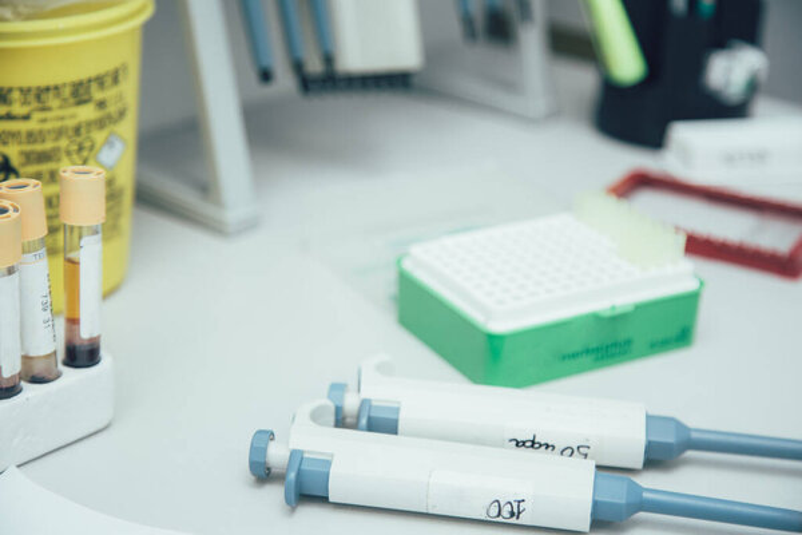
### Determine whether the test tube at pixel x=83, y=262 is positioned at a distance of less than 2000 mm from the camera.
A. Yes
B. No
A

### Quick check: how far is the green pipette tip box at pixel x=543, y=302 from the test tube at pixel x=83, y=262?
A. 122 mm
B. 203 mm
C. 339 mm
B

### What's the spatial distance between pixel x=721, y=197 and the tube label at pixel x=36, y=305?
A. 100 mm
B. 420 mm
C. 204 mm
B

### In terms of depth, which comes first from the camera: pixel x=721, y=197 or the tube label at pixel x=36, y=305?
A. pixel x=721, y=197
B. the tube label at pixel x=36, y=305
B

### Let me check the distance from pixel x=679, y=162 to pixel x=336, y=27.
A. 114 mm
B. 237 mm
B

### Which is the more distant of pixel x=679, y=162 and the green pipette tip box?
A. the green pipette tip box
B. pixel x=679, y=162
B

